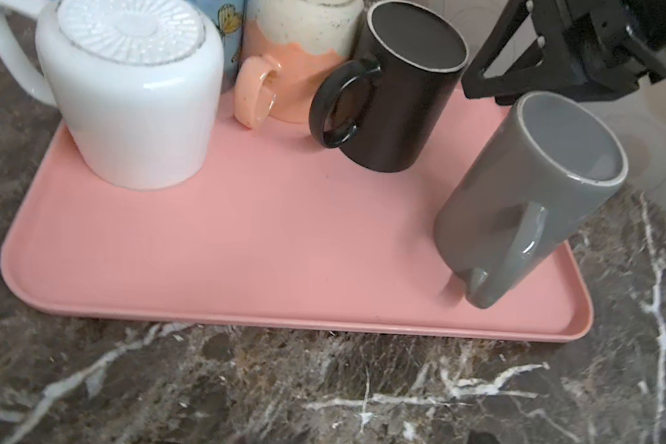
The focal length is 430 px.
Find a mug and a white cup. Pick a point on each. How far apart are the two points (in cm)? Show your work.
Mug: pixel (550, 167), depth ≈ 23.3 cm
White cup: pixel (128, 48), depth ≈ 22.5 cm
Offset in the image plane ≈ 23.0 cm
Depth offset = 23.3 − 22.5 = 0.8 cm
Distance = √(offset in the image plane² + depth offset²) = √(23.0² + 0.8²) = 23.0 cm
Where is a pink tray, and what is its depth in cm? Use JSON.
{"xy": [291, 239], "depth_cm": 29.4}
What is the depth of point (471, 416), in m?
0.265
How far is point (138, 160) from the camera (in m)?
0.258
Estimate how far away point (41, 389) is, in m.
0.207
